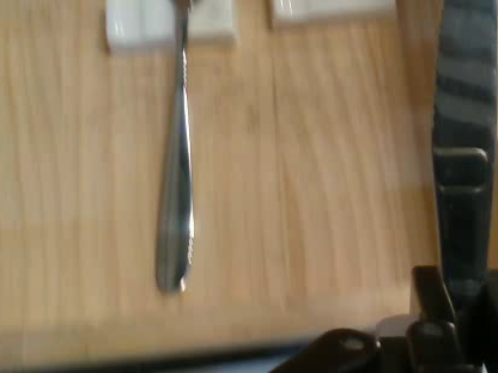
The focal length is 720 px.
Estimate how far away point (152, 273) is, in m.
0.402
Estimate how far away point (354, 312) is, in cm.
34.6
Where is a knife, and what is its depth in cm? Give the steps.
Position in the image: (467, 50)
Endpoints: (434, 104), (495, 107)
Apparent size = √((495 - 434)² + (107 - 104)²) = 61 px
True size ≈ 1.3 cm
Depth = focal length × true size / apparent size = 720 × 1.3 / 61 = 15.3 cm
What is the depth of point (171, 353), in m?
0.340
